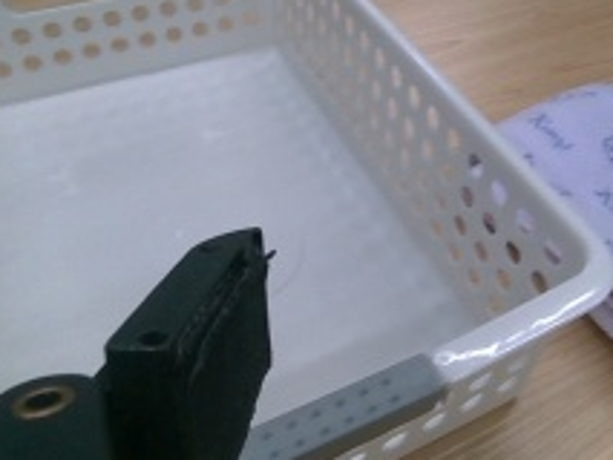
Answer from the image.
Checking: how far is the point at <240, 349> from the basket at <507, 323>? -> Around 0.092 m.
how about the point at <179, 401>, is it farther than 0.046 m from the camera
Yes or no? -> Yes.
Farther one, the point at <240, 349> or the point at <568, 248>? -> The point at <568, 248>.
Any idea how far the point at <568, 248> is from the point at <421, 286>? -> Around 0.093 m.
If I'm looking through this camera, how far away is the basket at <507, 323>? -> Around 0.157 m.
Going by depth from the camera, is the point at <168, 79> the nearer one relative to the point at <205, 435>? Yes or no? -> No.
the depth at the point at <421, 286>? -> Around 0.265 m.
What's the camera's distance to the point at <338, 231>? -> Around 0.289 m.
